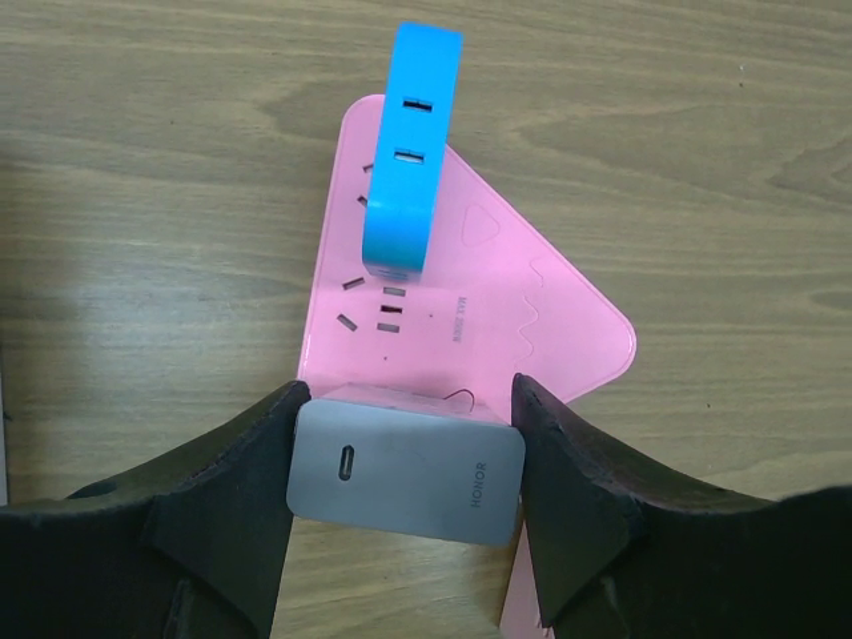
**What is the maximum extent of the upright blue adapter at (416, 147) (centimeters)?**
6.1 cm

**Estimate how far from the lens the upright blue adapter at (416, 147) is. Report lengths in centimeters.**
12.5 cm

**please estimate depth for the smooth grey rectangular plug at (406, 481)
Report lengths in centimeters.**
12.5 cm

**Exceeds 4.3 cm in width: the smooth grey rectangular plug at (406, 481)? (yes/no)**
no

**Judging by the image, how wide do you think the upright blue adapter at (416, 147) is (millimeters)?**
16 mm

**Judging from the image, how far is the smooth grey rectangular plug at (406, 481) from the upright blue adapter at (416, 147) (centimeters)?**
7.9 cm

